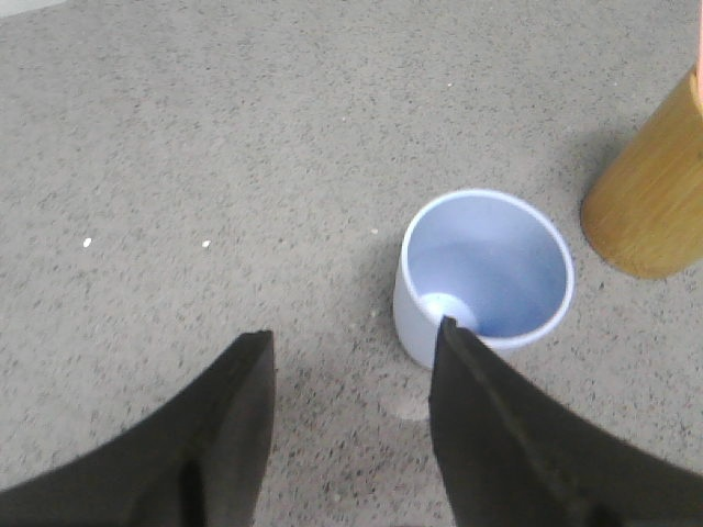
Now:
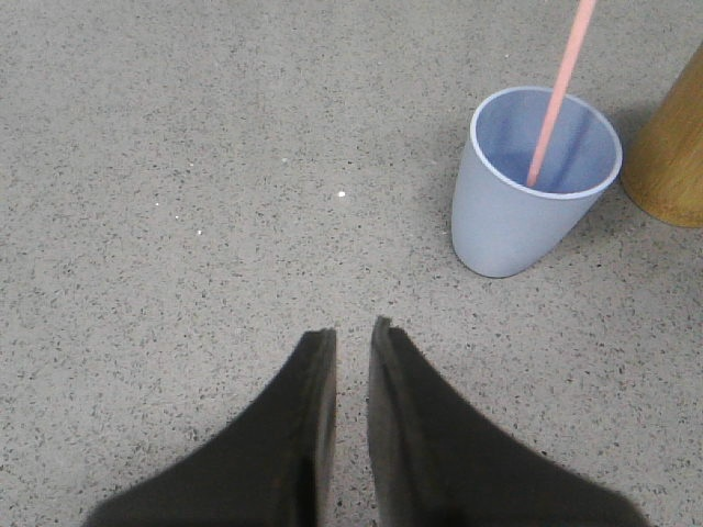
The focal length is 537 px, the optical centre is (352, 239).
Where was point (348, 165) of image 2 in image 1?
[279, 243]
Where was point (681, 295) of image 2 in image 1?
[643, 370]
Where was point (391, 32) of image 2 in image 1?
[320, 64]
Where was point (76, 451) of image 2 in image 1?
out of view
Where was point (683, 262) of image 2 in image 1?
[645, 329]
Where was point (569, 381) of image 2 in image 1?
hidden
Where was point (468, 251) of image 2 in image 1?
[414, 355]
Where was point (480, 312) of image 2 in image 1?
hidden
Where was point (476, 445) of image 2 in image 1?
on the gripper
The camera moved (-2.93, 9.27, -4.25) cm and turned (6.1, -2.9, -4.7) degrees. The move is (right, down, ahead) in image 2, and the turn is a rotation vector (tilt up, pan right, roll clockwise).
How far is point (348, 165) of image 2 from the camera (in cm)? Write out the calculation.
Same point in image 1: (279, 243)
Lens distortion: small
Corrected for the turn = (279, 243) rotated by (-6.1, 2.9, 4.7) degrees = (304, 295)
Parallax in y = 295 - 165 = 130 px
Pixels from centre = 295 - 239 = 56 px
Depth = (focal length · move down - pixels from centre · move ahead) / parallax = (537 · 9.27 - 56 · (-4.25)) / 130 = (4977.99 - (-238)) / 130 = 5215.99 / 130 = 40.1 cm
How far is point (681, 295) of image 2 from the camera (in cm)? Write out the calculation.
Same point in image 1: (643, 370)
Lens distortion: small
Corrected for the turn = (643, 370) rotated by (-6.1, 2.9, 4.7) degrees = (675, 464)
Parallax in y = 464 - 295 = 169 px
Pixels from centre = 464 - 239 = 225 px
Depth = (focal length · move down - pixels from centre · move ahead) / parallax = (537 · 9.27 - 225 · (-4.25)) / 169 = (4977.99 - (-956.25)) / 169 = 5934.24 / 169 = 35.1 cm
